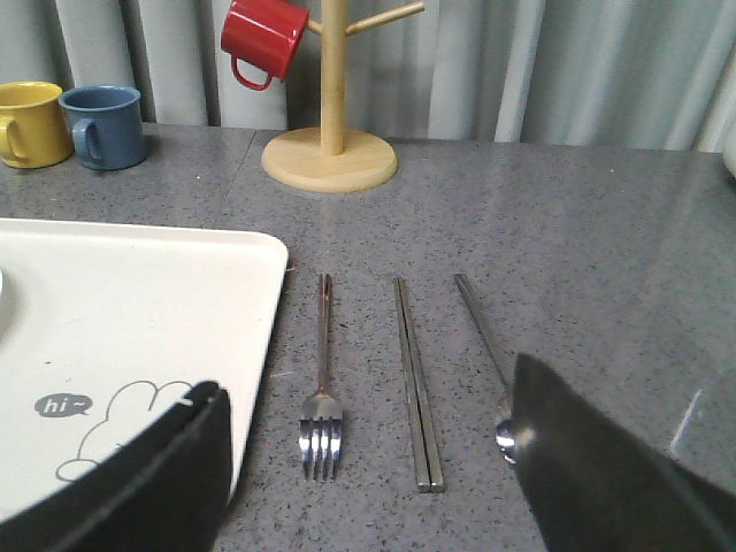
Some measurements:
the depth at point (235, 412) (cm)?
around 34 centimetres

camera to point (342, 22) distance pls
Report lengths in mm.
around 536 millimetres

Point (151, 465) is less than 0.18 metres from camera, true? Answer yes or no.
yes

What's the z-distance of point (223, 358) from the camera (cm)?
around 37 centimetres

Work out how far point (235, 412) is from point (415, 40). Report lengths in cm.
around 49 centimetres

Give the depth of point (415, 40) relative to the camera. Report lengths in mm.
around 655 millimetres

